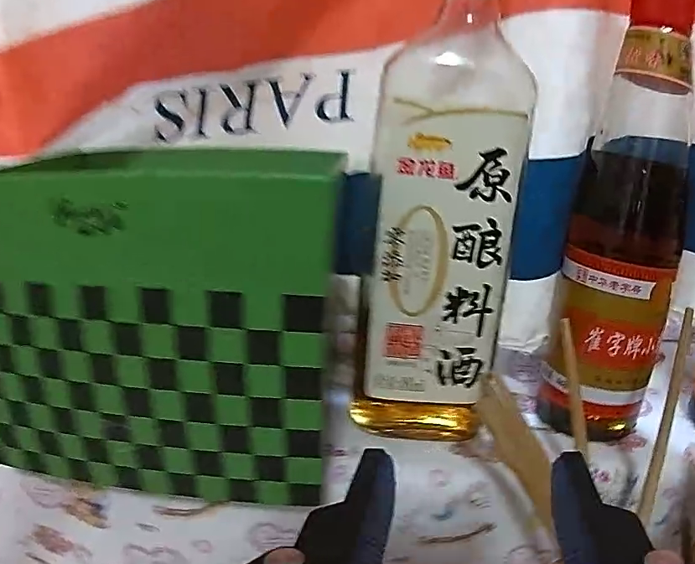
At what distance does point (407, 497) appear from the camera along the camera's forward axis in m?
0.224

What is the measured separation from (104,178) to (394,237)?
4.82 inches

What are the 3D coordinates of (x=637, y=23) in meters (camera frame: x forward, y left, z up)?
(0.206, -0.136, 0.136)

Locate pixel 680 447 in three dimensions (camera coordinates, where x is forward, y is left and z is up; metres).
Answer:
(0.237, -0.186, -0.093)

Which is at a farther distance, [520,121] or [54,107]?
[54,107]

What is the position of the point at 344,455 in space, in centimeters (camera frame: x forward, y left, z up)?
(23.4, 0.4, -8.1)

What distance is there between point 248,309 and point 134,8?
16.8 cm

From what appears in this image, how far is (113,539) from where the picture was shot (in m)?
0.234

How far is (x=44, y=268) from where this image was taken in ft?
0.562

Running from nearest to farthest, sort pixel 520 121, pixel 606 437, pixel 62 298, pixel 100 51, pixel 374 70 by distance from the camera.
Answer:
pixel 62 298, pixel 520 121, pixel 100 51, pixel 606 437, pixel 374 70

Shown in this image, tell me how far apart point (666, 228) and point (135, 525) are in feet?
1.016

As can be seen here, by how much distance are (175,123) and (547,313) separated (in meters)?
0.248

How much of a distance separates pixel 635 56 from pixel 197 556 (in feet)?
1.104

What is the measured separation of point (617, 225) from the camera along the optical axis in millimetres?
222

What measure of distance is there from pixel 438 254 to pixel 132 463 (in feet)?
0.527

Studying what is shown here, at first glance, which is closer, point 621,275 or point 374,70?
point 621,275

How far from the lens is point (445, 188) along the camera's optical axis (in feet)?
0.700

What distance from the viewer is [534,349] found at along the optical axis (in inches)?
10.98

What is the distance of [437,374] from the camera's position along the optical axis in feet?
0.781

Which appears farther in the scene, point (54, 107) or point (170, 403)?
point (54, 107)

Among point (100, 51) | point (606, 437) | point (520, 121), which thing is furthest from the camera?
point (606, 437)

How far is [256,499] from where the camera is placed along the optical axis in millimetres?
201

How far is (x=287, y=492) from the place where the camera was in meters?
0.198
